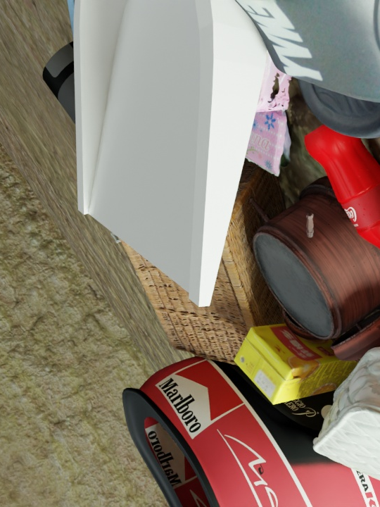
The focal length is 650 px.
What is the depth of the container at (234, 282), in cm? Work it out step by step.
Endpoints: (143, 290), (285, 203)
Real span ≈ 15.6 cm
Span in pixels = √((285 − 143)² + (290 − 203)²) = 167 px
Depth = focal length × real span ÷ span in pixels = 650 × 15.6 ÷ 167 = 60.7 cm
